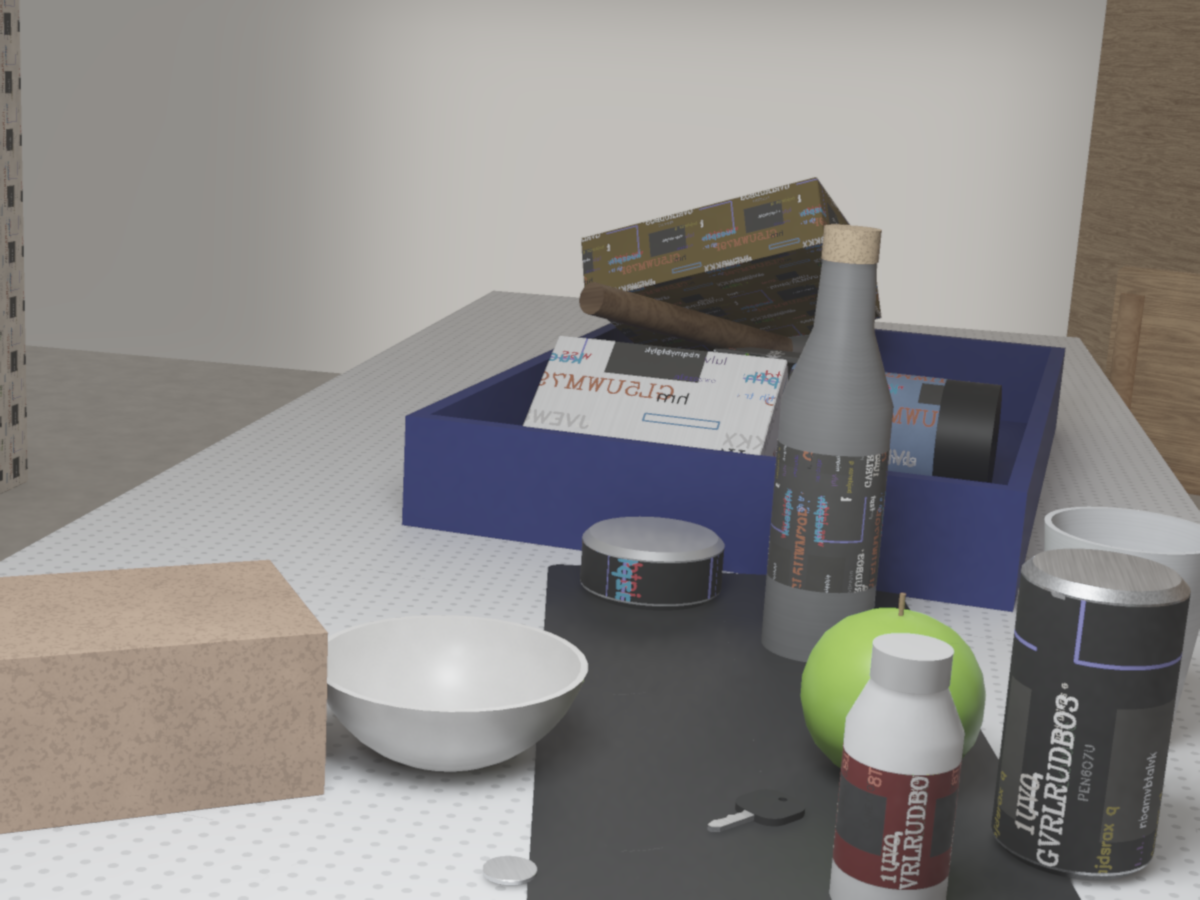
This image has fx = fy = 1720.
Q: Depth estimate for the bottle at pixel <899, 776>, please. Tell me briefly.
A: The depth of the bottle at pixel <899, 776> is 0.631 m.
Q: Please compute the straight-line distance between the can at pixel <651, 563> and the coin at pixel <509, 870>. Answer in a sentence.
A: The can at pixel <651, 563> and the coin at pixel <509, 870> sit about 0.340 m from each other.
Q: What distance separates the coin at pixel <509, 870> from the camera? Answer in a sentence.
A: Looking through the camera, the coin at pixel <509, 870> is about 0.666 m away.
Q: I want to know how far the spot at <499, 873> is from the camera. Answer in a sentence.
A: The spot at <499, 873> appears at a camera distance of 0.663 m.
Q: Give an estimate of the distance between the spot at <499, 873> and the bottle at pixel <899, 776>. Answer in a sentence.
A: The spot at <499, 873> and the bottle at pixel <899, 776> are 0.158 m apart.
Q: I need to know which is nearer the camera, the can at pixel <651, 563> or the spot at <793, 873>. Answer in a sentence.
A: Of the can at pixel <651, 563> and the spot at <793, 873>, nearest the camera position is the spot at <793, 873>.
